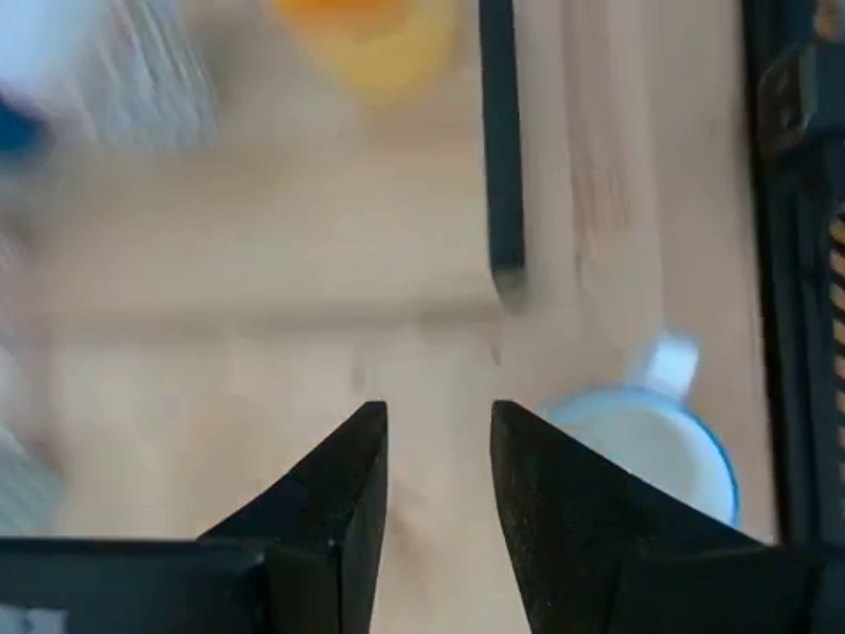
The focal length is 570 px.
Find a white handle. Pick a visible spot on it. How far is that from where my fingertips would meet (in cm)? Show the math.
Where the fingertips would meet: pixel (436, 423), depth ~ 11.0 cm
White handle: pixel (666, 372), depth ~ 32.8 cm
Ahead = object depth - fingertip depth = 32.8 - 11.0 = 21.8 cm
Right of the fingertips ~ 15.3 cm
Down from the fingertips ~ 0.9 cm
Distance = sqrt(ahead**2 + right**2 + down**2) = sqrt(21.8**2 + 15.3**2 + 0.9**2) = 26.6 cm
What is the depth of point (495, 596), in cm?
34.8
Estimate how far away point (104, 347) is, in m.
0.42
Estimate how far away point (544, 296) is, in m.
0.35
